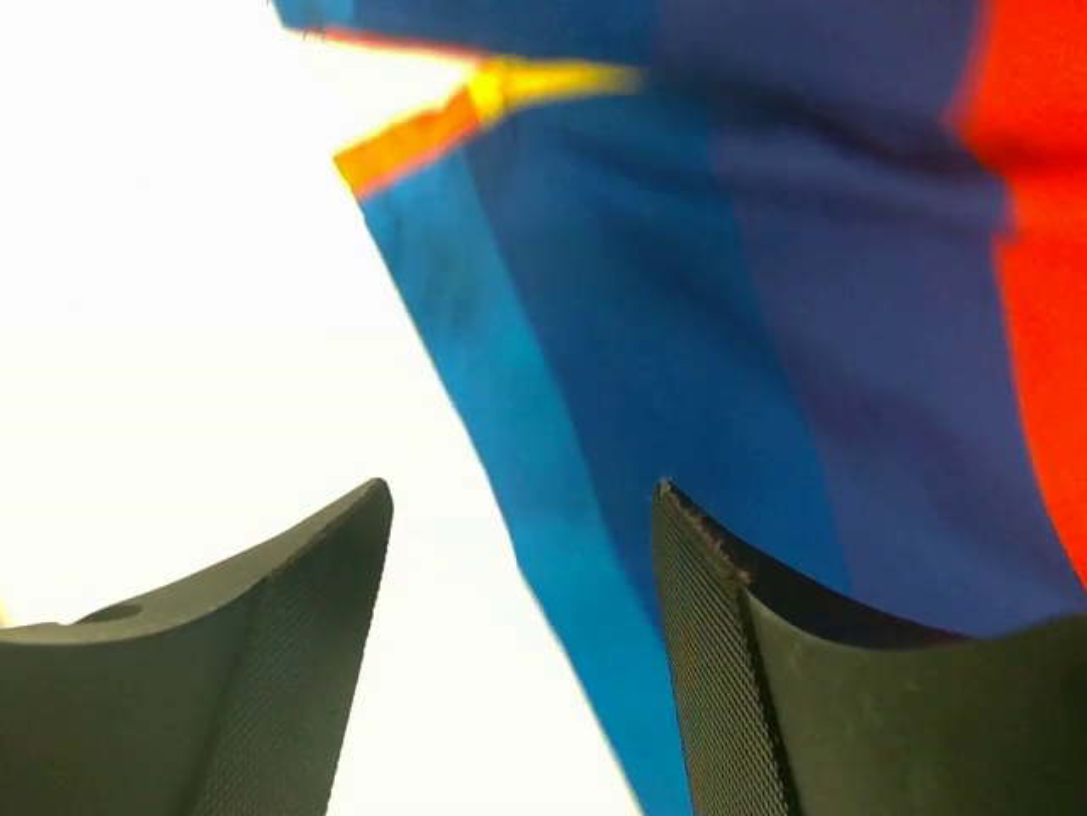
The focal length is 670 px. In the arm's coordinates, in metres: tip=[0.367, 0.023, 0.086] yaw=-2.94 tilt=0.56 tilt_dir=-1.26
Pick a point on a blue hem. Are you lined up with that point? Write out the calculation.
Blue hem: pixel (483, 357)
Going straight down, the gripper lands at: (543, 386)
Gap right in the picture ≈ -0.021 m
Gap up in the picture ≈ 0.009 m
Picture right, in the arm's axes = (cos(yaw), sin(yaw)) = (cos(-2.94), sin(-2.94)) = (-0.980, -0.200)
Picture up, in the arm's axes = (-sin(yaw), cos(yaw)) = (0.200, -0.980)
Move = gap right * picture right + gap up * picture up = -0.021 * (-0.980, -0.200) + 0.009 * (0.200, -0.980) = (0.022, -0.005) m
New position = tip + move = (0.367, 0.023) + (0.022, -0.005) = (0.389, 0.018) m
Length of the move = sqrt(0.022^2 + (-0.005)^2) = 0.023 m
Lined up (within 0.02 m)? 0.023 >= 0.02, so no
